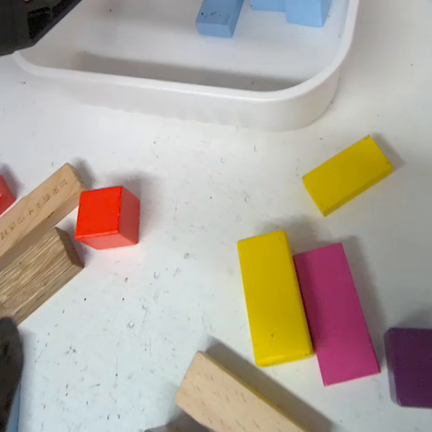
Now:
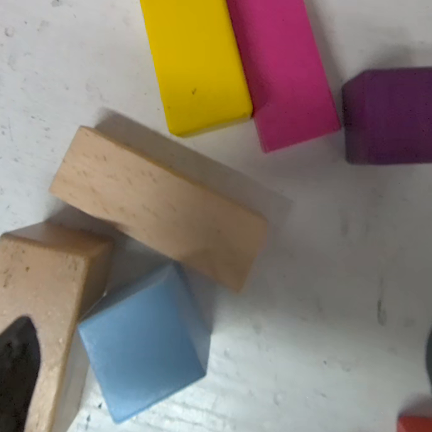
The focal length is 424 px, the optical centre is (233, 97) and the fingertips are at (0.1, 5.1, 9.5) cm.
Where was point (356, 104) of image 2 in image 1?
[389, 353]
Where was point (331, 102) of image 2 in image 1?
[372, 348]
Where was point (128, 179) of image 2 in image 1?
[226, 397]
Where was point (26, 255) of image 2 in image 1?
out of view
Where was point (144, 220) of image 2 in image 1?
out of view
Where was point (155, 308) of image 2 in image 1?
out of view
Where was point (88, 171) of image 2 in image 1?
[200, 387]
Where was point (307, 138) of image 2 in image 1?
[355, 377]
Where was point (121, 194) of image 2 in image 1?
[221, 409]
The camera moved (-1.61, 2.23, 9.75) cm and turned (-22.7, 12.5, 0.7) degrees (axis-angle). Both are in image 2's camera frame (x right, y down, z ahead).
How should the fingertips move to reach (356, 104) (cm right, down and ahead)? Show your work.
In image 1: (389, 353)
Lens distortion: small
Without the rotation = (389, 353) rotated by (22.7, -12.5, -0.7) degrees = (278, 152)
Parallax in x = 278 - 356 = -78 px
Pixels from centre = 278 - 233 = 45 px
Depth = (focal length * move right - pixels from centre * move ahead) / parallax = (424 * (-1.61) - 45 * 9.75) / (-78) = (-682.64 - 438.75) / (-78) = -1121.39 / (-78) = 14.4 cm
Right of the camera = (x - centre x) * depth / focal length = (356 - 233) * 14.4 / 424 = 4.2 cm
Down from the camera = (y - centre y) * depth / focal length = (104 - 97) * 14.4 / 424 = 0.2 cm
Offset = (right, down, depth) - fingertips = (4.2, 0.2, 14.4) - (0.1, 5.1, 9.5) = (4.1, -4.9, 4.9) cm
Between the fingers? no
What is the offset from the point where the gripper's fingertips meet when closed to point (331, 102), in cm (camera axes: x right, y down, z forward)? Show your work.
In image 1: (372, 348)
Lens distortion: small
Without the rotation = (372, 348) rotated by (22.7, -12.5, -0.7) degrees = (265, 149)
Parallax in x = 265 - 331 = -66 px
Pixels from centre = 265 - 233 = 32 px
Depth = (focal length * move right - pixels from centre * move ahead) / parallax = (424 * (-1.61) - 32 * 9.75) / (-66) = (-682.64 - 312) / (-66) = -994.64 / (-66) = 15.1 cm
Right of the camera = (x - centre x) * depth / focal length = (331 - 233) * 15.1 / 424 = 3.5 cm
Down from the camera = (y - centre y) * depth / focal length = (102 - 97) * 15.1 / 424 = 0.2 cm
Offset = (right, down, depth) - fingertips = (3.5, 0.2, 15.1) - (0.1, 5.1, 9.5) = (3.4, -4.9, 5.6) cm
Between the fingers? no
